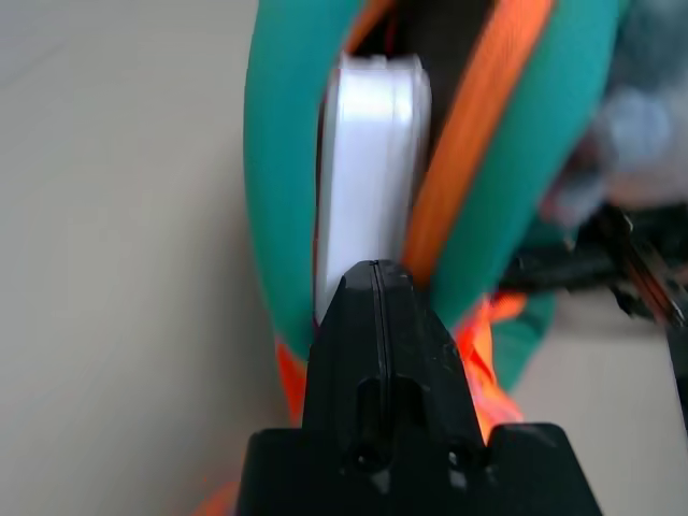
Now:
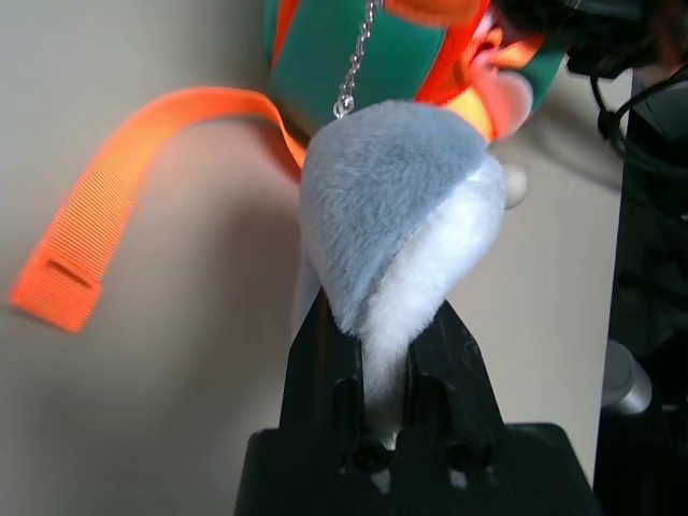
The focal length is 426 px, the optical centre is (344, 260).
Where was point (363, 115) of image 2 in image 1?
out of view
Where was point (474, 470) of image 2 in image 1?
on the gripper
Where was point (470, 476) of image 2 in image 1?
on the gripper
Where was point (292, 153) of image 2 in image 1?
hidden
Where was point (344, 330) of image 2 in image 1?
moved
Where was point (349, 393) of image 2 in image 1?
on the gripper
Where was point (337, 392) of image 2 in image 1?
on the gripper
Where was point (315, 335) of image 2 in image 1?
on the gripper
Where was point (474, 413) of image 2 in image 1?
on the gripper
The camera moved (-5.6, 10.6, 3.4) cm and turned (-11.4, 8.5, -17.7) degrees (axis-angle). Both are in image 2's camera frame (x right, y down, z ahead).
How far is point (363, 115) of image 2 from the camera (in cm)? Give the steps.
In image 1: out of view, so can't triangulate
Estimated depth ≈ 10.6 cm
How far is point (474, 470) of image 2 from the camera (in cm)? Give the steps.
In image 1: it moves with the camera, so can't triangulate
Estimated depth ≈ 6.2 cm
